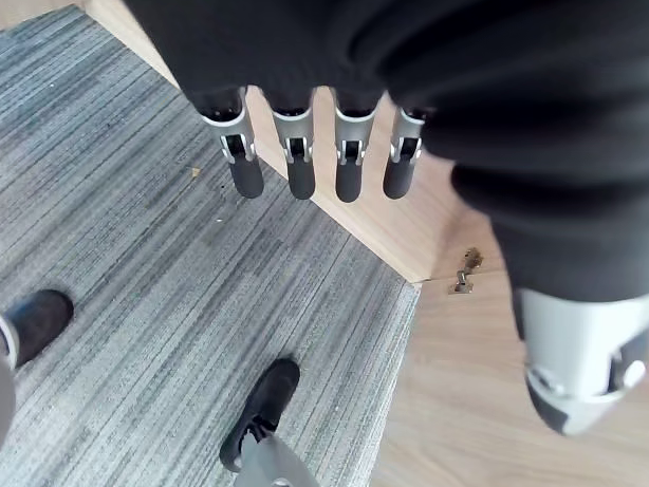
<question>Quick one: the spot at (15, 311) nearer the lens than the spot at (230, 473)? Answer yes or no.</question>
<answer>yes</answer>
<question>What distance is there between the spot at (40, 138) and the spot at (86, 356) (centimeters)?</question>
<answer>34.9</answer>
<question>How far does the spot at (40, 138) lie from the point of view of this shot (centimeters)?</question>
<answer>53.2</answer>
